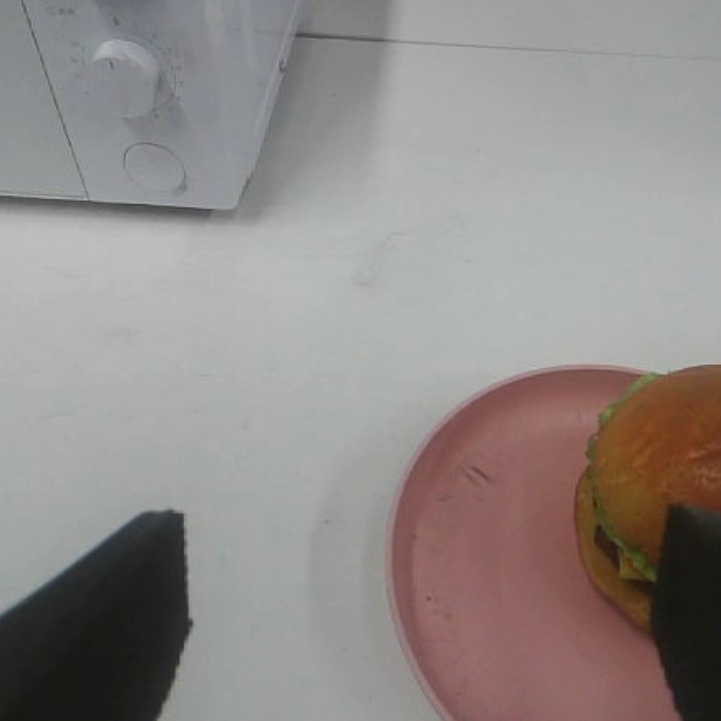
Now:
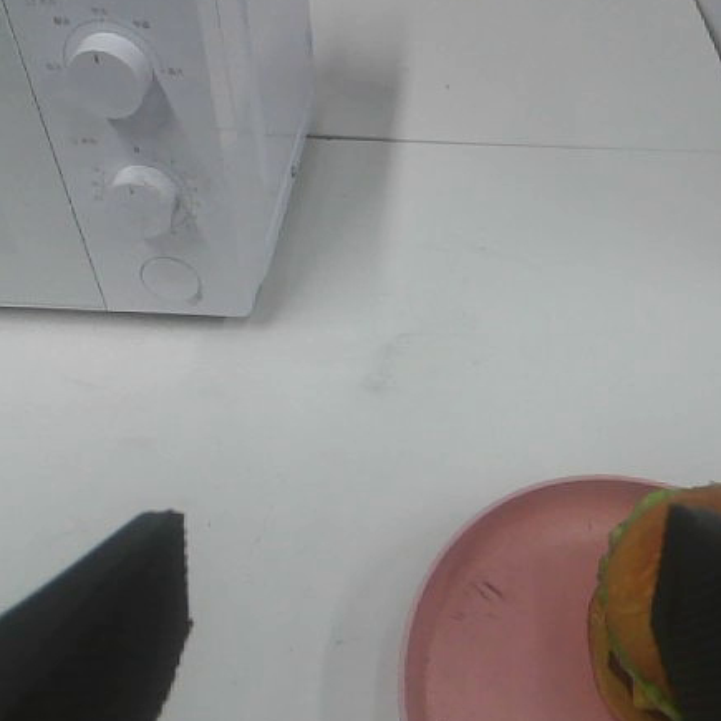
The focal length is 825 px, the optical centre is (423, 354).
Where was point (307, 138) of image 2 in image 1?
[297, 36]
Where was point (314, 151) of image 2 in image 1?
[304, 50]
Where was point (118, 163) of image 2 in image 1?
[98, 37]
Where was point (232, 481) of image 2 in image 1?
[219, 370]
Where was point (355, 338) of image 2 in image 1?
[345, 235]
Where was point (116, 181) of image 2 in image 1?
[96, 56]
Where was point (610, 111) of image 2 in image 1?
[611, 16]
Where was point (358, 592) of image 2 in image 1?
[346, 476]
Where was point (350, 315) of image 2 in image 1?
[340, 213]
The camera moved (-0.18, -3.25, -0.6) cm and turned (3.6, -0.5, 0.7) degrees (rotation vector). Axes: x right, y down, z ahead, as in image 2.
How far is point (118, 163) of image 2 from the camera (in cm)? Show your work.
Same point in image 1: (98, 37)
Lens distortion: small
Without the rotation = (98, 37) rotated by (-3.6, 0.5, -0.7) degrees = (110, 100)
Parallax in y = 100 - 163 = -63 px
Pixels from centre = 100 - 354 = -254 px
Depth = (focal length · move down - pixels from centre · move ahead) / parallax = (825 · (-3.25) - (-254) · (-0.6)) / (-63) = (-2681.25 - 152.4) / (-63) = -2833.65 / (-63) = 45.0 cm
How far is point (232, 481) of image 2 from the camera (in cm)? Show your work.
Same point in image 1: (219, 370)
Lens distortion: small
Without the rotation = (219, 370) rotated by (-3.6, 0.5, -0.7) degrees = (226, 424)
Parallax in y = 424 - 481 = -57 px
Pixels from centre = 424 - 354 = 70 px
Depth = (focal length · move down - pixels from centre · move ahead) / parallax = (825 · (-3.25) - 70 · (-0.6)) / (-57) = (-2681.25 - (-42)) / (-57) = -2639.25 / (-57) = 46.3 cm
